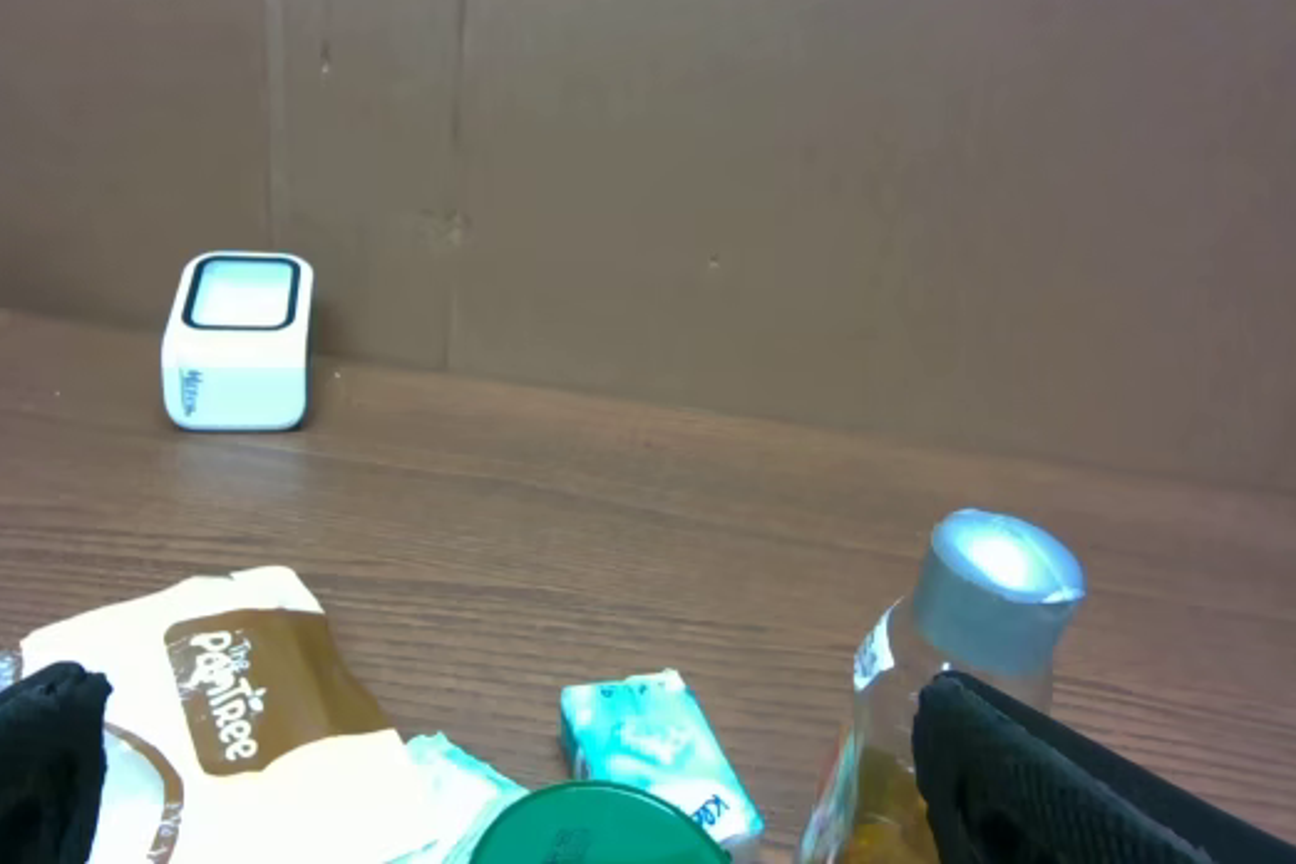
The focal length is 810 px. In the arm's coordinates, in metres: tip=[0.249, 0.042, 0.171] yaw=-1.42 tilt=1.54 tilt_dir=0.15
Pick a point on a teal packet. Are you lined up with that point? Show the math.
Teal packet: at (639, 741)
Spot straight below the gripper: below the image
Gap right in the image ≈ 0.052 m
Gap up in the image ≈ 0.140 m
Image right, in the arm's axes = (cos(yaw), sin(yaw)) = (cos(-1.42), sin(-1.42)) = (0.150, -0.989)
Image up, in the arm's axes = (-sin(yaw), cos(yaw)) = (0.989, 0.150)
Move = gap right × image right + gap up × image up = 0.052 × (0.150, -0.989) + 0.140 × (0.989, 0.150) = (0.146, -0.030) m
Target = tip + move = (0.249, 0.042) + (0.146, -0.030) = (0.395, 0.012) m
Distance to move = √(0.146² + (-0.030)²) = 0.149 m
Lined up (within 0.02 m)? 0.149 ≥ 0.02, so no
